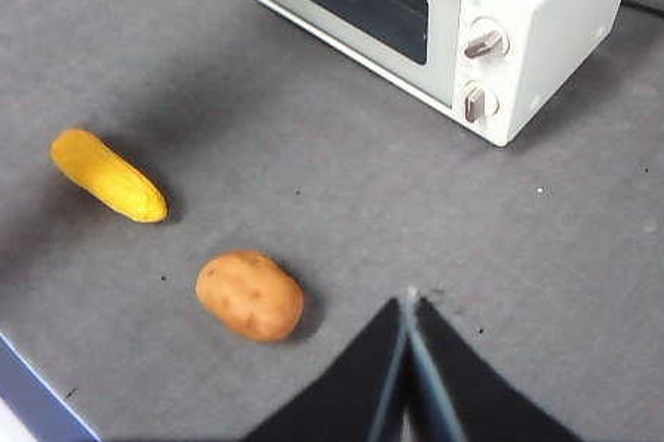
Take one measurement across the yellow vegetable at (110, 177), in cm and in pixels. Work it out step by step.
Physical size ≈ 4.0 cm
Endpoints: (95, 196), (124, 160)
Size in pixels = √((124 − 95)² + (196 − 160)²) = 46 px
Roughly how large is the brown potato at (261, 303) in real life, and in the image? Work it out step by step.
Physical size ≈ 8.9 cm
Endpoints: (212, 260), (292, 330)
Size in pixels = √((292 − 212)² + (330 − 260)²) = 106 px
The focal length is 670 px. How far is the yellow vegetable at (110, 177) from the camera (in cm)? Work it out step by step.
Depth = focal length × physical size / size in pixels = 670 × 4.0 / 46 = 58.3 cm
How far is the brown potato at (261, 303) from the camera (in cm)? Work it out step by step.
Depth = focal length × physical size / size in pixels = 670 × 8.9 / 106 = 56.3 cm
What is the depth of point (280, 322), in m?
0.522
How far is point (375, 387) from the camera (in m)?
0.092
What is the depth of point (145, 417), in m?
0.521
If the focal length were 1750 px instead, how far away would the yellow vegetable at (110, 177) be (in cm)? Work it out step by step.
Depth = focal length × physical size / size in pixels = 1750 × 4.0 / 46 = 152.2 cm
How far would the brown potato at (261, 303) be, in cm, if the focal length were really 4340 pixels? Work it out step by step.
Depth = focal length × physical size / size in pixels = 4340 × 8.9 / 106 = 364.4 cm
